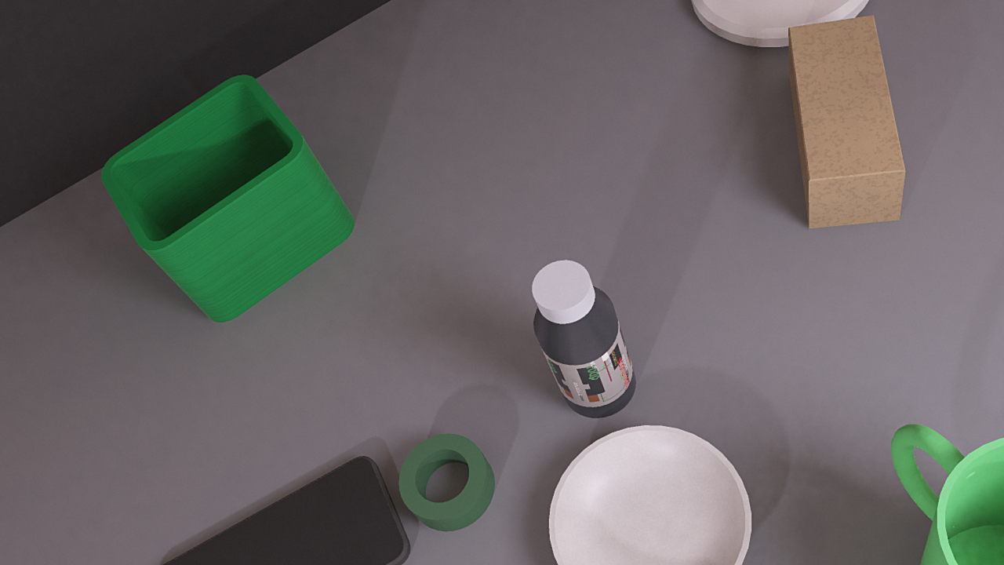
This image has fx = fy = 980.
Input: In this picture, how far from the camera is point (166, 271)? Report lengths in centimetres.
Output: 63.2 cm
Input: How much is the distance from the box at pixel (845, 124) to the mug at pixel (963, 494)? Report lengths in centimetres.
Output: 23.8 cm
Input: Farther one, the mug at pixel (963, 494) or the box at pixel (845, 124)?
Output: the box
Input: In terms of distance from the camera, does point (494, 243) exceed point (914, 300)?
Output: yes
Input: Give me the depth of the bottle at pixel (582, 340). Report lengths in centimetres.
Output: 50.2 cm
